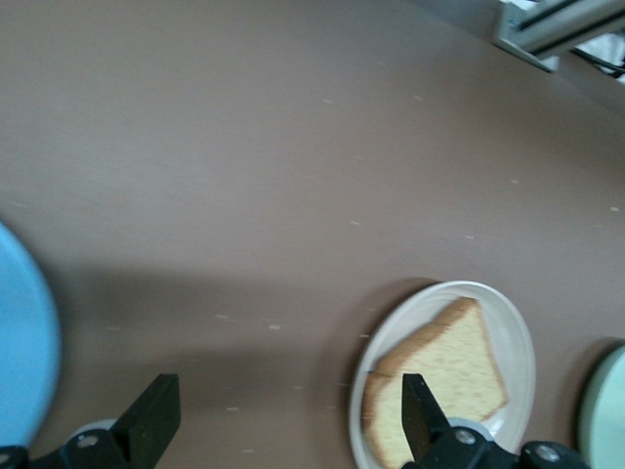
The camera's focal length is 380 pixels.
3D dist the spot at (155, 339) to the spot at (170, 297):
2.9 cm
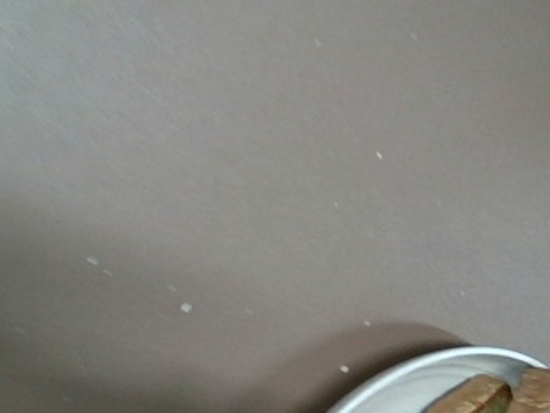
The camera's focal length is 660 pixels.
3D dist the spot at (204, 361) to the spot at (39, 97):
11.6 cm
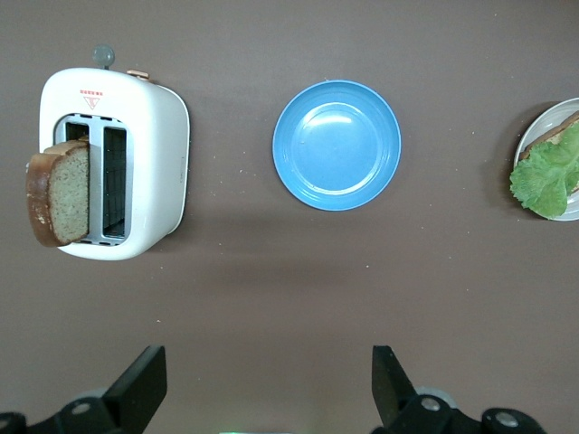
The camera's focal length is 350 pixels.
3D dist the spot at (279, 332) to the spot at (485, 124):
49.7 cm
